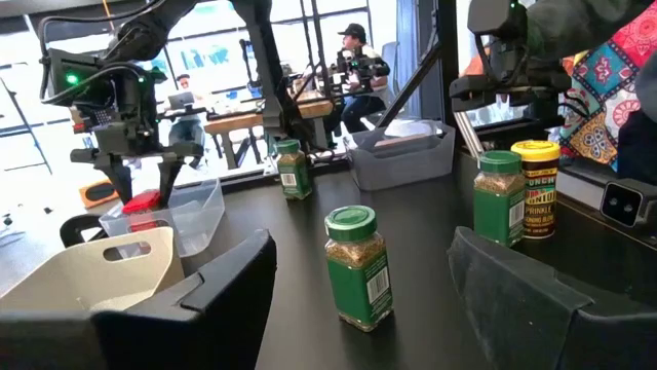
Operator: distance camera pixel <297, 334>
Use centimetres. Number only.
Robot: 33.6
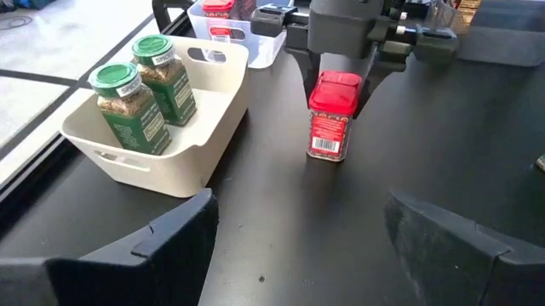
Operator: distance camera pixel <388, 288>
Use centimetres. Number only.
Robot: 24.2
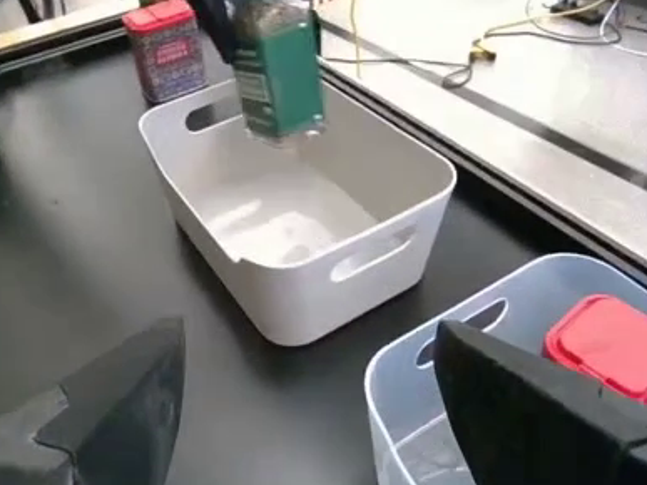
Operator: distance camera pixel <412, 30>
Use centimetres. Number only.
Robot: 300.0
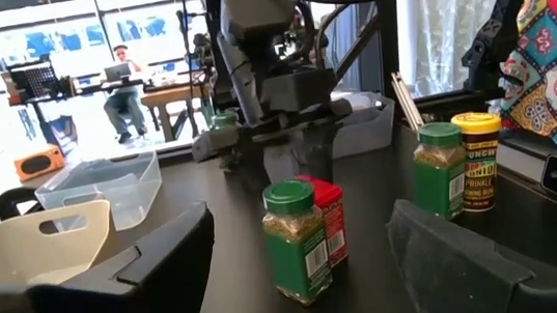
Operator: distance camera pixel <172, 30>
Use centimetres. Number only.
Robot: 337.5
